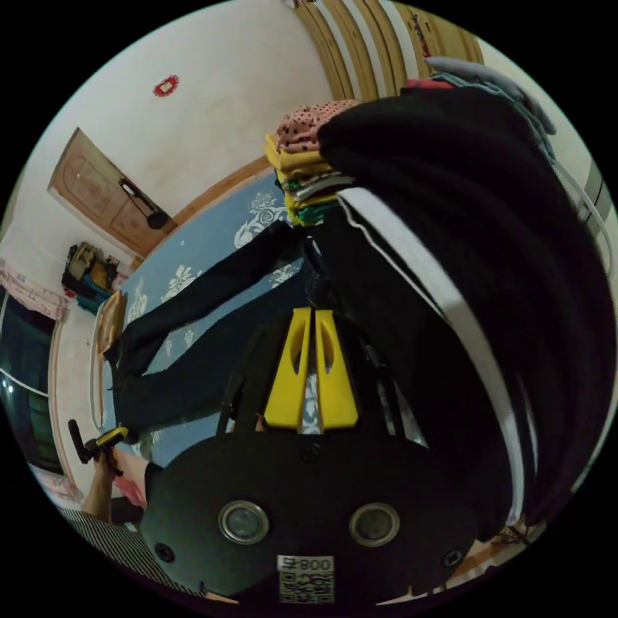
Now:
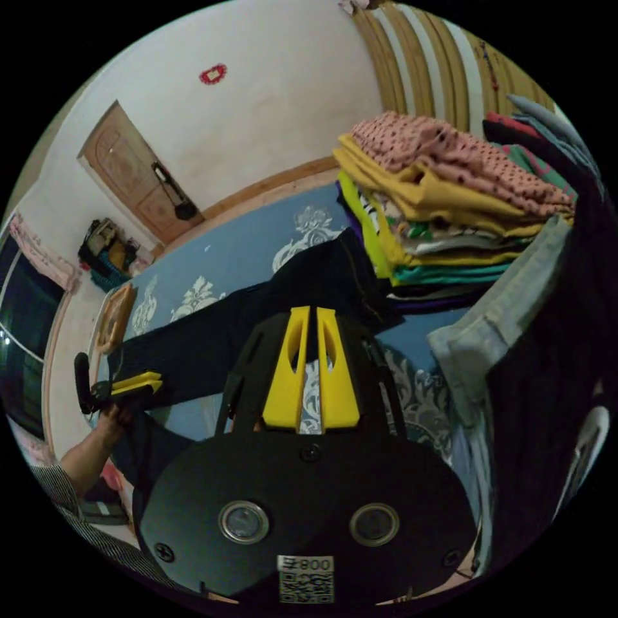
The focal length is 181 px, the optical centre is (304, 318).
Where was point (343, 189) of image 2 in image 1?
[278, 174]
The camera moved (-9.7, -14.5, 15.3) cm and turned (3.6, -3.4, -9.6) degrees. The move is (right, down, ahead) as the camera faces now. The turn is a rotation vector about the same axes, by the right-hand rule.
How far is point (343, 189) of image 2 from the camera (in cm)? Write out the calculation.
Match in image 1: (278, 174)
Lens distortion: too large to triangulate
Estimated depth ≈ 47.3 cm
